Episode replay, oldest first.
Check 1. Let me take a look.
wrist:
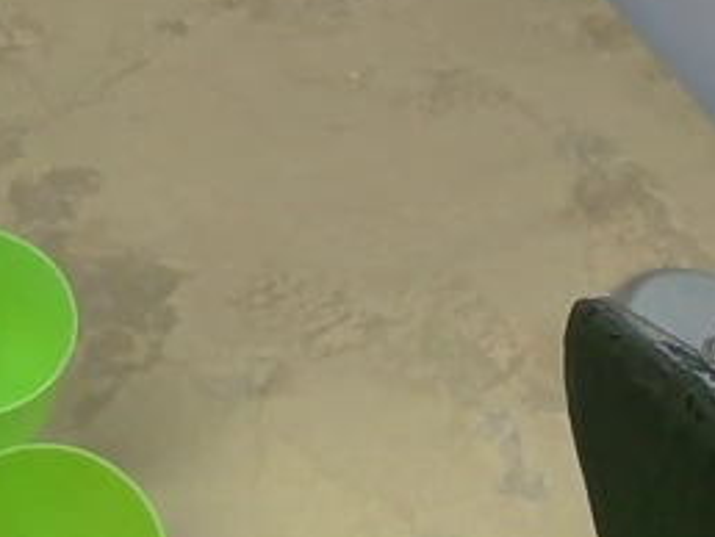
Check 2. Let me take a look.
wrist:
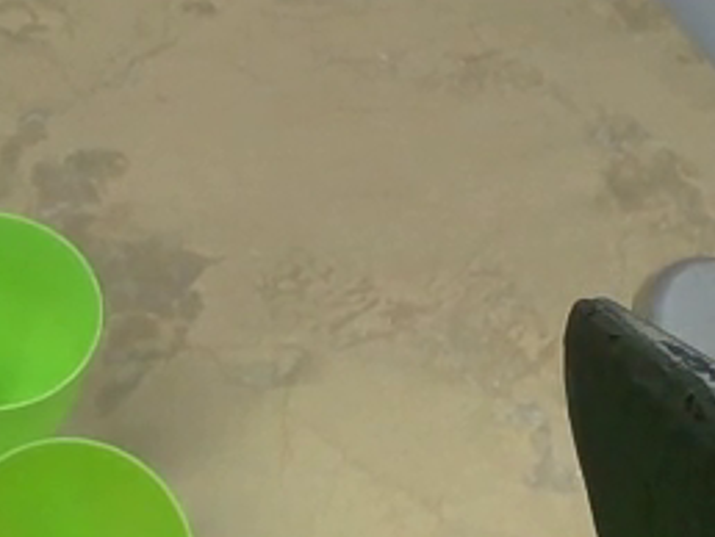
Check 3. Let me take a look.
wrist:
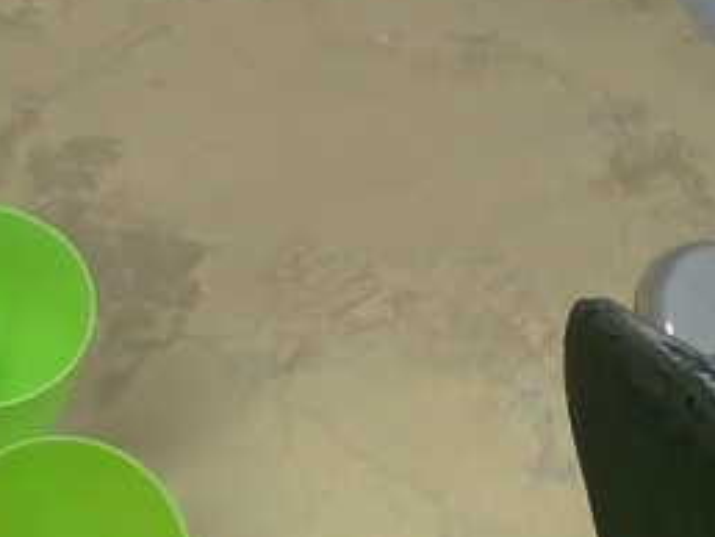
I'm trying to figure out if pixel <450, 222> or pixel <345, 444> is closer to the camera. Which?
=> Pixel <345, 444>.
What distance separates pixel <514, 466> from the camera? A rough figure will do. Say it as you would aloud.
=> Six hundred six millimetres.
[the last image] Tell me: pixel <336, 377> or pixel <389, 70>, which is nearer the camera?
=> Pixel <336, 377>.
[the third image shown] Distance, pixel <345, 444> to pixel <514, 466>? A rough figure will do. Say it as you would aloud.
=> Ninety-six millimetres.
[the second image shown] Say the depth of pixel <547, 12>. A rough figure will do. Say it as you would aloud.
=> Eight hundred fifty-seven millimetres.
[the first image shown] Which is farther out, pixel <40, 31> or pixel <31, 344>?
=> Pixel <40, 31>.
